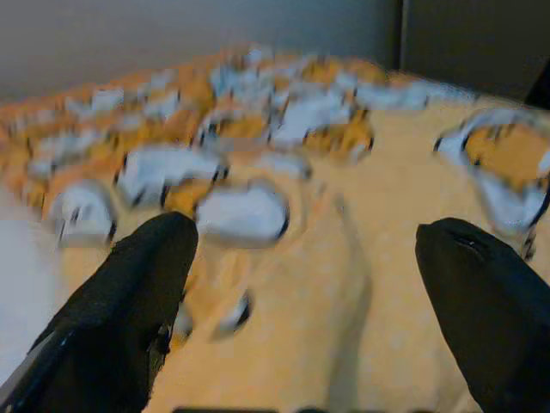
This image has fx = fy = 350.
Is the spot at pixel 383,270 set back farther from the camera than the spot at pixel 259,179? (Y/N)
N

Which of the two, the spot at pixel 256,131 or the spot at pixel 351,169, is further from the camera?
The spot at pixel 256,131

Work out how far the spot at pixel 128,312 is from the camera's viewpoint.
About 6.2cm

